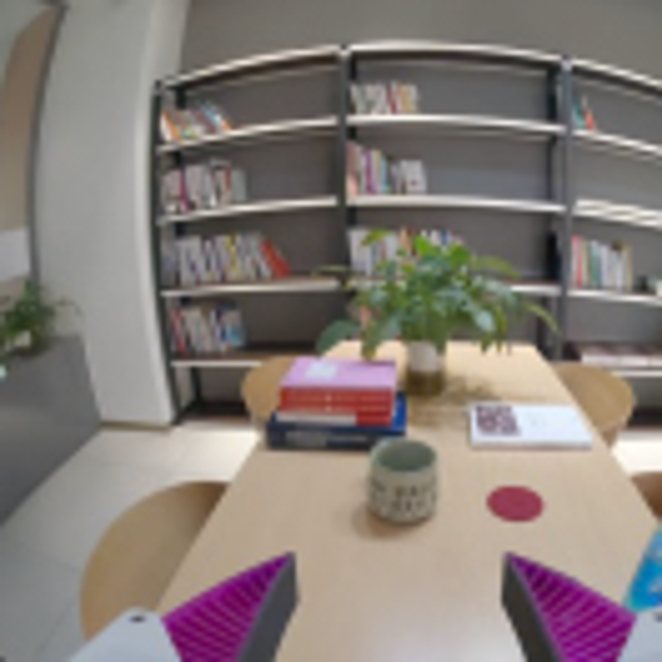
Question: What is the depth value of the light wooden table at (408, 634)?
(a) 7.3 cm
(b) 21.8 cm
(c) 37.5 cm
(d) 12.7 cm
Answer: (c) 37.5 cm

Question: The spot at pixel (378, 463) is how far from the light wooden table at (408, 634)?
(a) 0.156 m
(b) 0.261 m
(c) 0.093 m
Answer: (b) 0.261 m

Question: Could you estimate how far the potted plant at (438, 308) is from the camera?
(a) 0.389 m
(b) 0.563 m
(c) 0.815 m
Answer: (c) 0.815 m

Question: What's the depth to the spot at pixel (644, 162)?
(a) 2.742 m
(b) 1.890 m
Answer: (b) 1.890 m

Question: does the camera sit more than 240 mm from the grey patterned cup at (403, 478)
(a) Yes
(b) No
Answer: (a) Yes

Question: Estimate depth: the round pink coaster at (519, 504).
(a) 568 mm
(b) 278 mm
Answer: (a) 568 mm

